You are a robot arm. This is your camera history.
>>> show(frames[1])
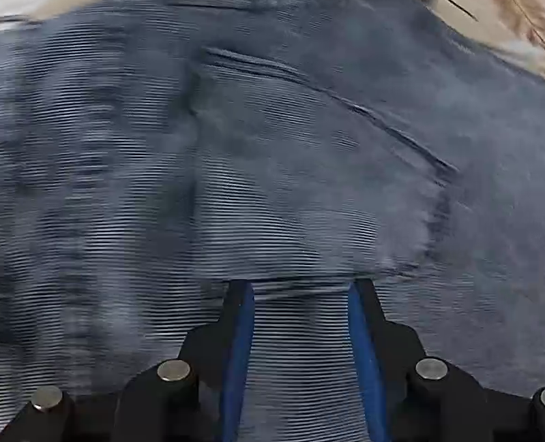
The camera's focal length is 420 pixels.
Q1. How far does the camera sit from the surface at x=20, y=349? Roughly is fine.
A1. 127 millimetres.

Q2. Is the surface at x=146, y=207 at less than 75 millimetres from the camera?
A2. Nope.

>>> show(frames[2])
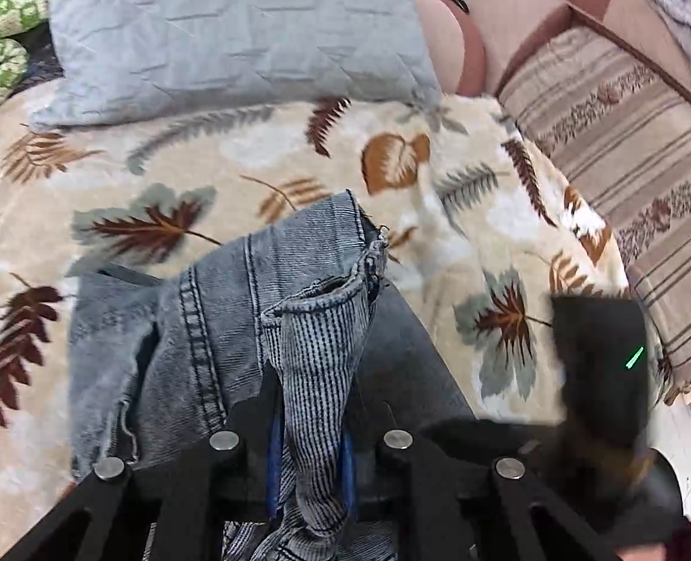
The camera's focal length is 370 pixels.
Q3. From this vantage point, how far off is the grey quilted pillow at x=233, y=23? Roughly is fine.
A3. 414 millimetres.

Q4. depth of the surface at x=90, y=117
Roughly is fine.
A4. 371 millimetres.

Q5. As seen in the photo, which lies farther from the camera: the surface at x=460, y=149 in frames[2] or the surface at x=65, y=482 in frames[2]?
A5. The surface at x=460, y=149 in frames[2].

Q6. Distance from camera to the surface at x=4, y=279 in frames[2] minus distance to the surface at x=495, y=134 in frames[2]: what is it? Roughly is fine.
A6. -425 millimetres.

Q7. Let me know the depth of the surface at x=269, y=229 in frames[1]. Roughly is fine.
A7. 164 millimetres.

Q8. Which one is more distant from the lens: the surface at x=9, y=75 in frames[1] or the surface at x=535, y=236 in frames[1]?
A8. The surface at x=535, y=236 in frames[1].

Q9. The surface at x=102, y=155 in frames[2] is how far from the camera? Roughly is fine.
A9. 362 millimetres.

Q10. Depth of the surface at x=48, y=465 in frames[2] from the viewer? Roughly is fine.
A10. 164 millimetres.

